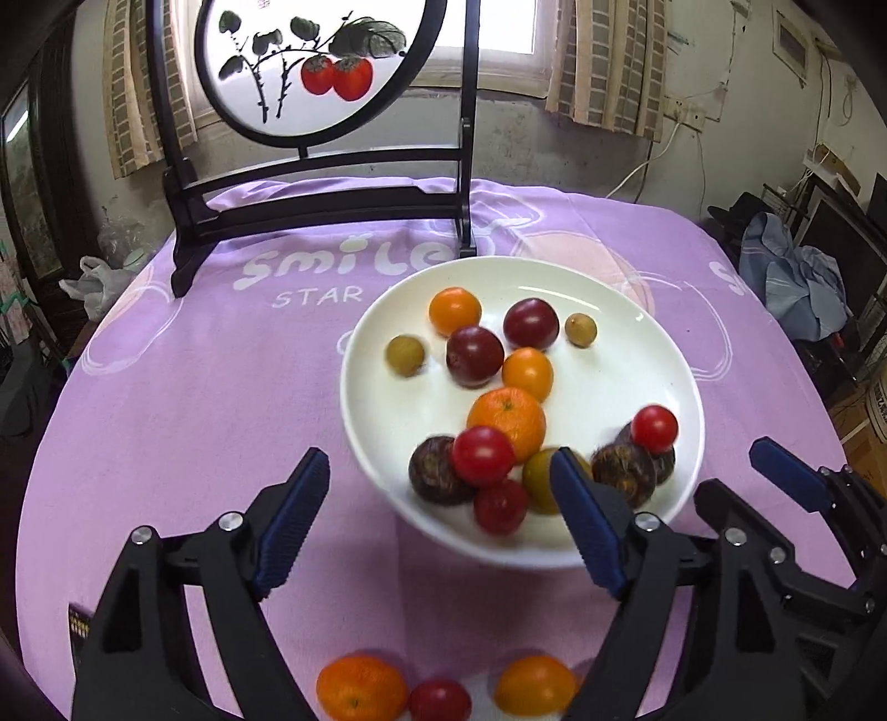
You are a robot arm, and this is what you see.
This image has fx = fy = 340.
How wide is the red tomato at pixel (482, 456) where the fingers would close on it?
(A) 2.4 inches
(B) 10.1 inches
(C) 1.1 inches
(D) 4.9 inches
(C) 1.1 inches
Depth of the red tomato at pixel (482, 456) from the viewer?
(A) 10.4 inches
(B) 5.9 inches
(B) 5.9 inches
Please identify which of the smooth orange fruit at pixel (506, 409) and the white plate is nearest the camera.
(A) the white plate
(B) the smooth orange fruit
(B) the smooth orange fruit
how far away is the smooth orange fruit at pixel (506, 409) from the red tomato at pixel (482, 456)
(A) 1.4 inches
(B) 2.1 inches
(A) 1.4 inches
